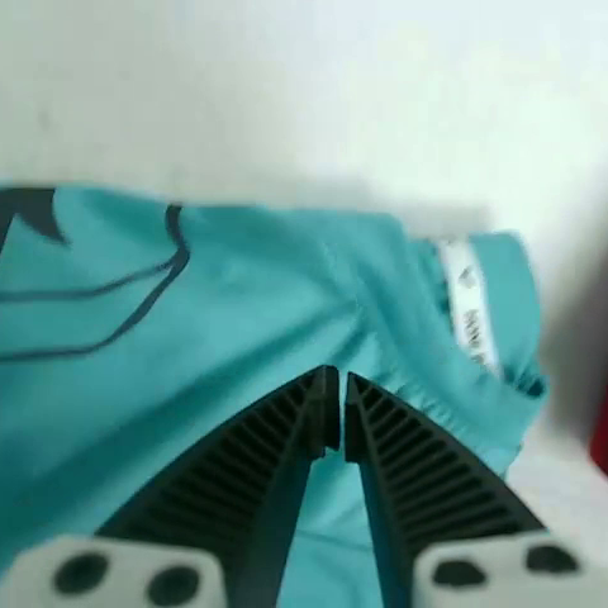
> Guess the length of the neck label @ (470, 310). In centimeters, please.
I'd put the neck label @ (470, 310) at 4.0 centimeters.
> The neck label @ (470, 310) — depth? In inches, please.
7.0 inches from the camera.
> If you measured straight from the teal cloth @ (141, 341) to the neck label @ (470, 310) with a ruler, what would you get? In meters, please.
Straight line: 0.104 meters.
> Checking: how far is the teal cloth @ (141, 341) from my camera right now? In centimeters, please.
18.2 centimeters or so.
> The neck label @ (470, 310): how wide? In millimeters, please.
It's about 12 millimeters across.
